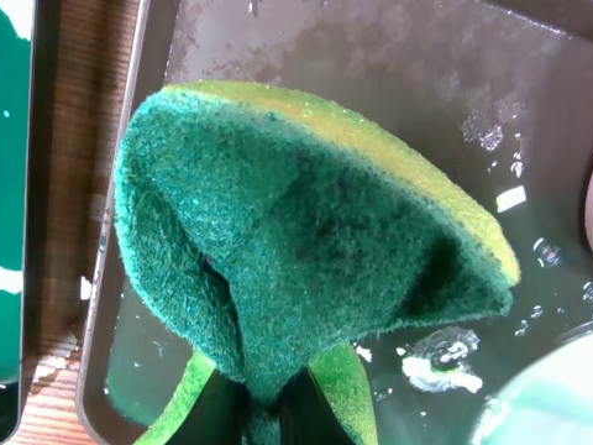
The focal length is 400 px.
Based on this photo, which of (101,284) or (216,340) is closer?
(216,340)

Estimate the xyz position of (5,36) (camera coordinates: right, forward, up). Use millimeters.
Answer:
(-118, 153, 76)

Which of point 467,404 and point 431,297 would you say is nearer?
point 431,297

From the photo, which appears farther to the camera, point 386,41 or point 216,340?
point 386,41

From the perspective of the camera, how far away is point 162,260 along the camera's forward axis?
0.068m

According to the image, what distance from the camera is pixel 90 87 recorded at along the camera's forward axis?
6.56 inches

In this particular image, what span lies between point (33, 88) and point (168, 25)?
0.195ft

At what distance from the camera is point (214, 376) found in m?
0.075

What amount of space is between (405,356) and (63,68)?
0.238 metres

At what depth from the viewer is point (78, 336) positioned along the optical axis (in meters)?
0.208

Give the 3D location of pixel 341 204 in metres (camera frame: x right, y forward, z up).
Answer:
(0.007, 0.065, 0.003)

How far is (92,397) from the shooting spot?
21.4 centimetres

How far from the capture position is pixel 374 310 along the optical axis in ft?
0.228

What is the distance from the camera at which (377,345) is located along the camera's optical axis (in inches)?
9.60

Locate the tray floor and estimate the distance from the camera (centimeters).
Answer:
(450, 364), 25.9 centimeters

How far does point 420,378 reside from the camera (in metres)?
0.259

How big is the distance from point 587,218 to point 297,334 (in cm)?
22.6
